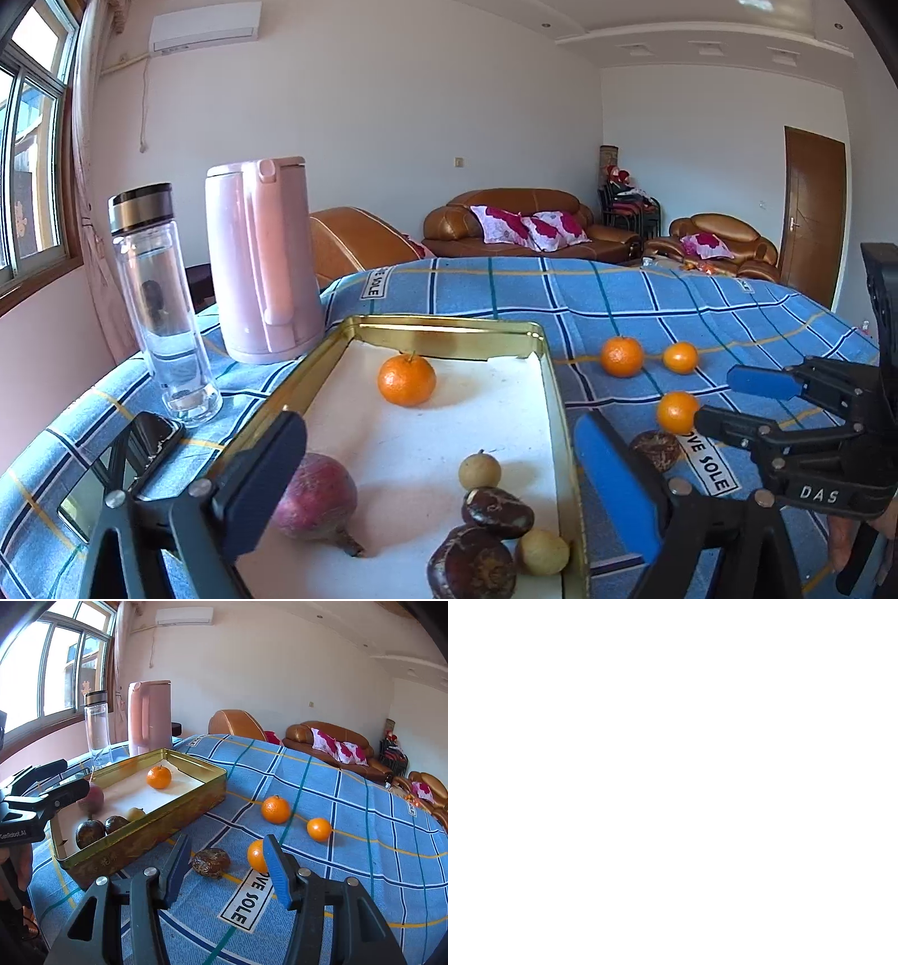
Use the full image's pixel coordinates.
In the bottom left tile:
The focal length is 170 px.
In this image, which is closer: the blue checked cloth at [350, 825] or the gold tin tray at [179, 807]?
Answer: The gold tin tray
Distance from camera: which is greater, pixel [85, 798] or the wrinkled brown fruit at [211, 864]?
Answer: Pixel [85, 798]
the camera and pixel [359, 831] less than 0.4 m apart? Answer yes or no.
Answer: Yes
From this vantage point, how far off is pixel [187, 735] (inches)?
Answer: 95.4 in
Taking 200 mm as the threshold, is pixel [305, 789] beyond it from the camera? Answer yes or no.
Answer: Yes
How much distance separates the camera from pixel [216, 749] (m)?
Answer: 0.430 m
